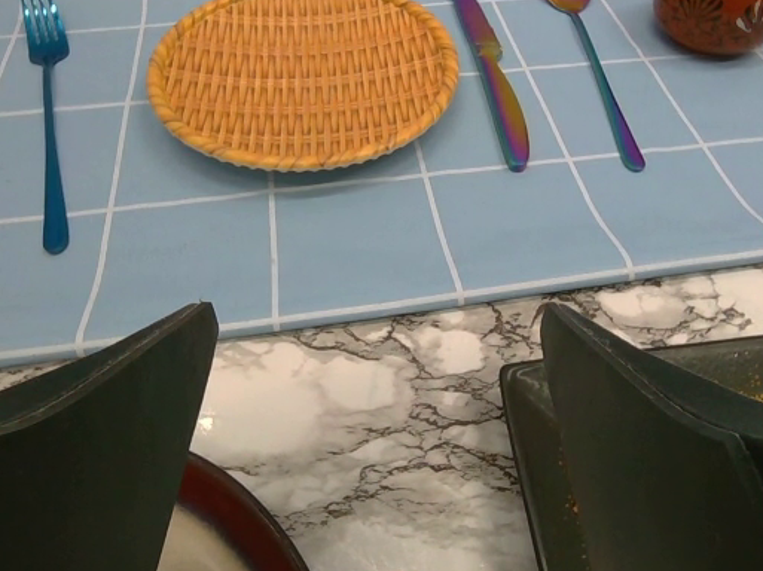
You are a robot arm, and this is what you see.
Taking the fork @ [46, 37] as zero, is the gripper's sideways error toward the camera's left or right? right
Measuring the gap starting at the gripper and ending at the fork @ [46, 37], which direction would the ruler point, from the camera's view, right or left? left
